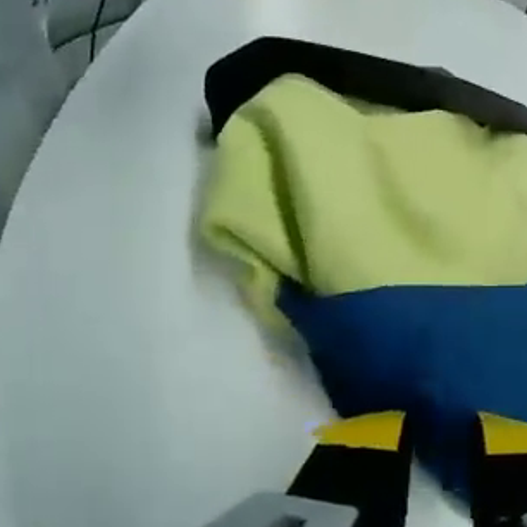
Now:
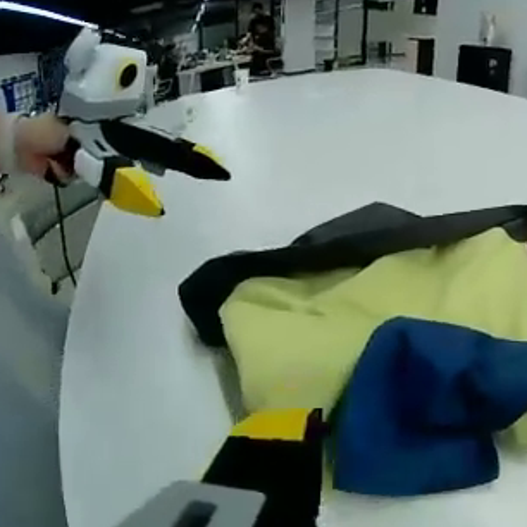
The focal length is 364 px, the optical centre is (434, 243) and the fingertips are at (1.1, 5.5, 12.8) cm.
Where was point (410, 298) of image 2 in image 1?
[453, 167]
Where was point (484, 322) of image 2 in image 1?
[522, 223]
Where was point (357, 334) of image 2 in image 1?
[385, 179]
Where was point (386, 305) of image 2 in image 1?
[427, 163]
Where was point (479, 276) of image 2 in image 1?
[525, 176]
